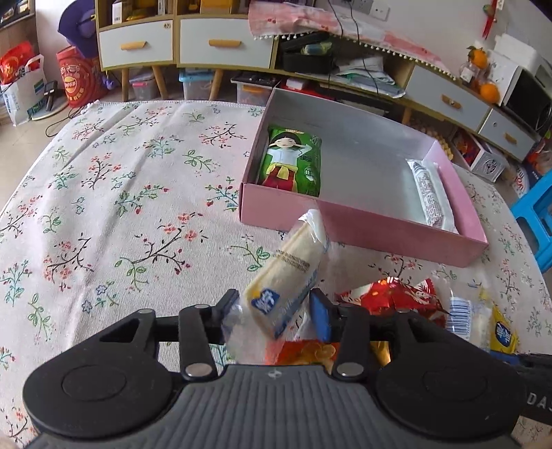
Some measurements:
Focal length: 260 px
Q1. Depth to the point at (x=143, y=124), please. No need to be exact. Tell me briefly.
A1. Roughly 29 centimetres from the viewpoint.

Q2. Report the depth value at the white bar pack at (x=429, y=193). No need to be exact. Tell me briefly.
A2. Approximately 25 centimetres.

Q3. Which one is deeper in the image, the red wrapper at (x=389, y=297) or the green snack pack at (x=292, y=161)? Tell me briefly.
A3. Looks like the green snack pack.

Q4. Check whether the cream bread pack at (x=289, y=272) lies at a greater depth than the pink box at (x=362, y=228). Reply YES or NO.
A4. NO

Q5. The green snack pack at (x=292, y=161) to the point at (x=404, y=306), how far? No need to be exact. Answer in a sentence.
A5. That's roughly 14 centimetres.

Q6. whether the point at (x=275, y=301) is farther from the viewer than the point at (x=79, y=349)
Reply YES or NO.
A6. YES

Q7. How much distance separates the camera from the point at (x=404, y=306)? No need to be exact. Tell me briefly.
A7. 13 centimetres from the camera.

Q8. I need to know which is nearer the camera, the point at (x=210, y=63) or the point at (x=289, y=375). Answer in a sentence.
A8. It's the point at (x=289, y=375).

